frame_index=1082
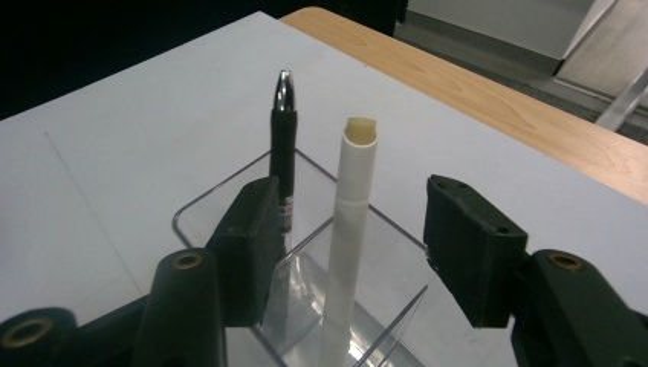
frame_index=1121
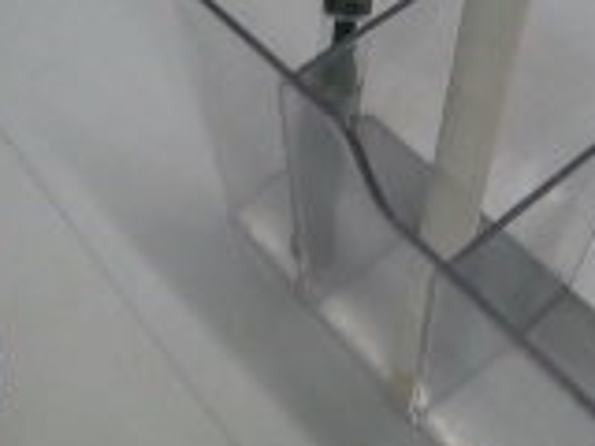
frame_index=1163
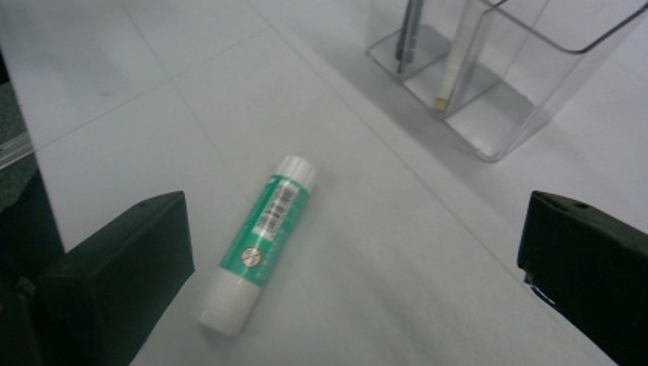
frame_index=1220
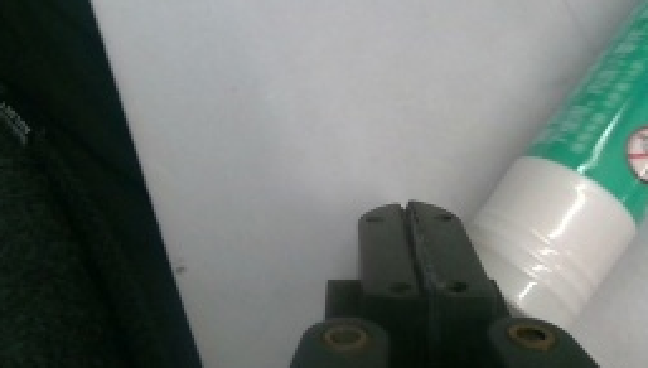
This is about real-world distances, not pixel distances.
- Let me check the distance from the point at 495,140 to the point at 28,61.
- 14.5cm.
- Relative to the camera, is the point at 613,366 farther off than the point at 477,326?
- Yes.
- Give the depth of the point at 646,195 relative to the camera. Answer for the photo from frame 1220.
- 9.3cm.
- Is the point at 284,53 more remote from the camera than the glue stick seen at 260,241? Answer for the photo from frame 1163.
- Yes.
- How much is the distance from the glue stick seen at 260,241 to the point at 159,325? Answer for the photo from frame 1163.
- 7.4cm.
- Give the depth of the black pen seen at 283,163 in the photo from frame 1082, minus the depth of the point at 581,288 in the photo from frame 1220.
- 5.1cm.
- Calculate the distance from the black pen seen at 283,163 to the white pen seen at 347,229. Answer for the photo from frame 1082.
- 4.2cm.
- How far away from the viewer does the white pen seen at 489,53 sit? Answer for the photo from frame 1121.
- 16.0cm.
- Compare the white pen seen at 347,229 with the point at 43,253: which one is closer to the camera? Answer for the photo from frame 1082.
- The white pen seen at 347,229.
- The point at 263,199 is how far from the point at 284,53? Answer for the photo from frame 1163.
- 13.5cm.
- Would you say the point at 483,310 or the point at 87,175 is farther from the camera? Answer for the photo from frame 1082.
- The point at 87,175.
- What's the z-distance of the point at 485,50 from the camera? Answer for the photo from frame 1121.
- 16.0cm.
